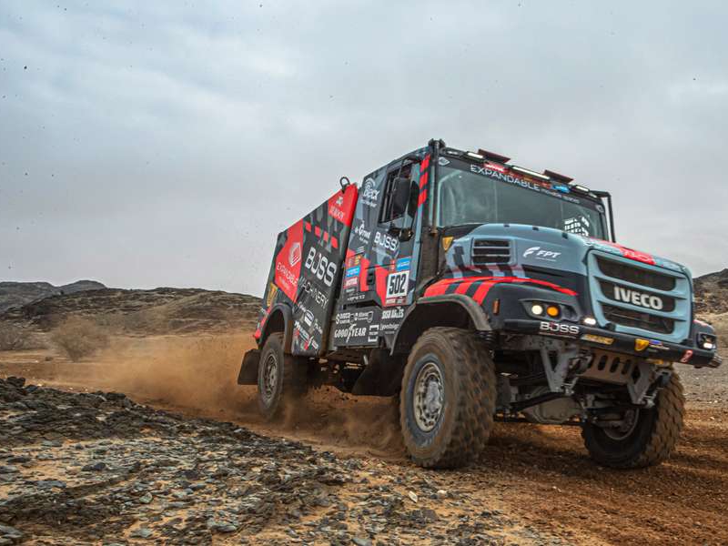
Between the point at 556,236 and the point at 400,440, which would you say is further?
the point at 400,440

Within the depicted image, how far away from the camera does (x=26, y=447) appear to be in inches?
191

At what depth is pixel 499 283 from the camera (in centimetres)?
511

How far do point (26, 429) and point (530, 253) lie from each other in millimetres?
4529

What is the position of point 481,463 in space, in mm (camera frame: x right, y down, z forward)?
(1115, 1801, 5916)

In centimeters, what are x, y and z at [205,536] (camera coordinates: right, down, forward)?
(-81, 134, 321)

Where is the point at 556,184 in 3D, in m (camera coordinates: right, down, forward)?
(2.21, -1.02, 7.16)

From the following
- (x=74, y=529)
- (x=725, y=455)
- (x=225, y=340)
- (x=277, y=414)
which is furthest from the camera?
(x=225, y=340)

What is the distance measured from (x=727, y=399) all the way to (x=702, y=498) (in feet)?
24.6

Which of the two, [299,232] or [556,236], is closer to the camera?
[556,236]

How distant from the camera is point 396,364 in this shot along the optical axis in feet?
22.6

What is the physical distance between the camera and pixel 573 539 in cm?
358

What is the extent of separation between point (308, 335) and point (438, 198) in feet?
10.9

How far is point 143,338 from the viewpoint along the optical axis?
34606 millimetres

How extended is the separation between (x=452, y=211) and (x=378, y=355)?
1.76 meters

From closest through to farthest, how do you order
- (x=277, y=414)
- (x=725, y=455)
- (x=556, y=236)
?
1. (x=556, y=236)
2. (x=725, y=455)
3. (x=277, y=414)

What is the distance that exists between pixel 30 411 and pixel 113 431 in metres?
0.85

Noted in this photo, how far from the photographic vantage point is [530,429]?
881cm

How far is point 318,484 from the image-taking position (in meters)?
4.20

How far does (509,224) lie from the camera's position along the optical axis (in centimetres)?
581

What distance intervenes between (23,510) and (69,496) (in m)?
0.30

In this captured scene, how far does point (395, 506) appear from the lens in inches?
154

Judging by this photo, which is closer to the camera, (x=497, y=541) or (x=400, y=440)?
(x=497, y=541)
